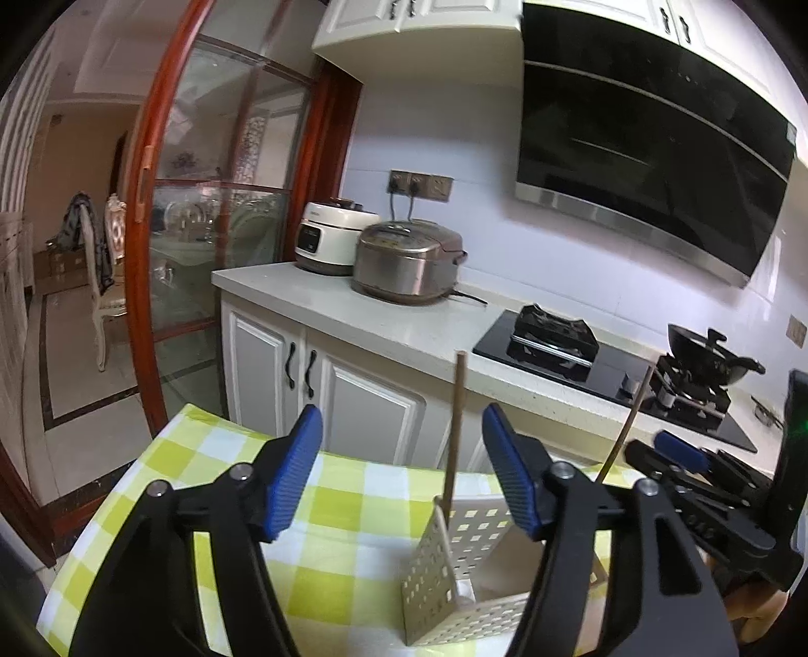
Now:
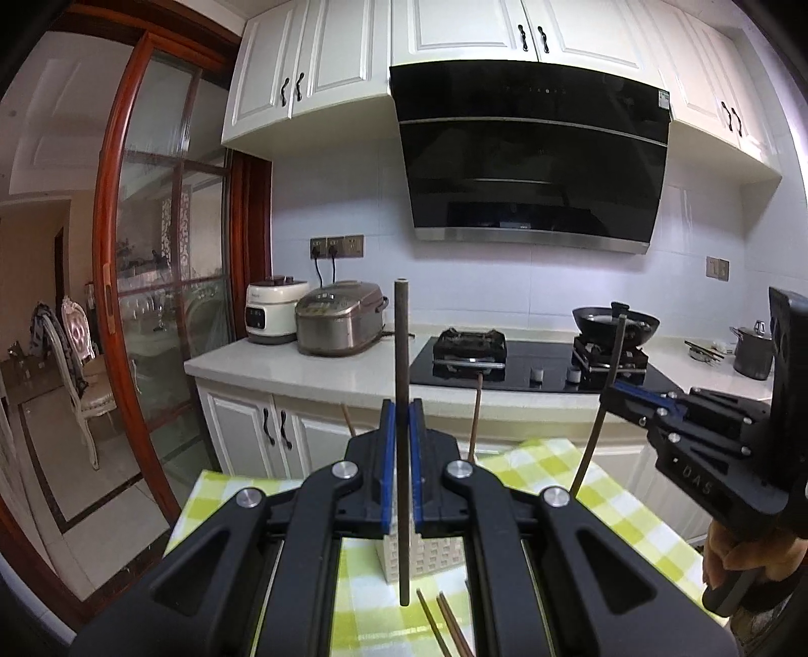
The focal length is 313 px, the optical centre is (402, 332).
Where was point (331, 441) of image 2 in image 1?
[361, 400]
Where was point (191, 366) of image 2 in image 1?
[219, 276]
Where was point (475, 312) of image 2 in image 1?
[558, 296]
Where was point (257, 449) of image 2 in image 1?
[272, 389]
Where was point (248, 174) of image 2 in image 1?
[334, 91]
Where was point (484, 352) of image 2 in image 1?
[570, 341]
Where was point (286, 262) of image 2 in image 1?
[357, 190]
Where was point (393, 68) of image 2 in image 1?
[526, 5]
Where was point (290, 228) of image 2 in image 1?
[371, 156]
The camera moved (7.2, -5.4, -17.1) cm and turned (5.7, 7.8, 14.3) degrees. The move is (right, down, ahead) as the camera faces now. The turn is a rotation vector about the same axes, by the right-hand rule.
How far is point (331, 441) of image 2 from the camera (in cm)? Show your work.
Same point in image 1: (361, 400)
Lens distortion: small
With the camera's turn undone = (361, 400) rotated by (-5.7, -7.8, -14.3) degrees = (338, 449)
Disparity in y = 449 - 441 = 8 px, too small to triangulate
Estimated depth ≈ 81.5 cm
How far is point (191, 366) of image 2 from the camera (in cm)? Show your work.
Same point in image 1: (219, 276)
Lens distortion: too large to triangulate
Estimated depth ≈ 89.6 cm
